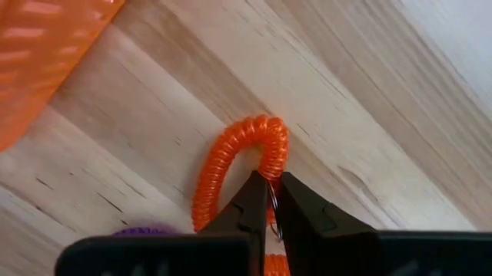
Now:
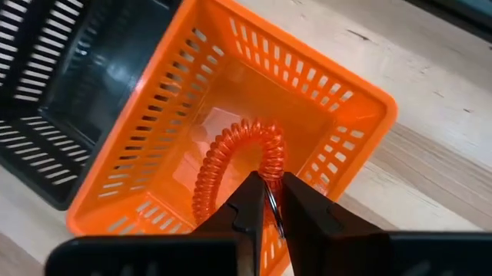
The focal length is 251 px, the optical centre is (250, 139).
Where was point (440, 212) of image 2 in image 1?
[345, 109]
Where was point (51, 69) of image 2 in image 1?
out of view
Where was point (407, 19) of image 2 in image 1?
out of view
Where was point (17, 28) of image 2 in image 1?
out of view
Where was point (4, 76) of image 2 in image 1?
out of view
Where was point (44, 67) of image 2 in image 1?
out of view
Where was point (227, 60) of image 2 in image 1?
out of view
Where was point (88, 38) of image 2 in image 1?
out of view
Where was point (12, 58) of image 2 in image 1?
out of view
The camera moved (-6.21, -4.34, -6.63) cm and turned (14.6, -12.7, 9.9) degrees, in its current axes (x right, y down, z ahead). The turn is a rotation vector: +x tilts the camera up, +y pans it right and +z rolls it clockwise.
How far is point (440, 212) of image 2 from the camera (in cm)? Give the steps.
Same point in image 1: (345, 109)
Lens distortion: small
With the camera's turn undone = (345, 109) rotated by (-14.6, 12.7, -9.9) degrees = (413, 151)
Shift in y = 151 - 212 = -61 px
Pixels from centre = 151 - 139 = 12 px
Depth = (focal length × move down - pixels from centre × move ahead) / shift = (251 × (-4.34) - 12 × (-6.63)) / (-61) = (-1089.34 - (-79.56)) / (-61) = -1009.78 / (-61) = 16.6 cm
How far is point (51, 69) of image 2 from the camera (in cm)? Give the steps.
Same point in image 1: out of view, so can't triangulate
Depth ≈ 19.2 cm
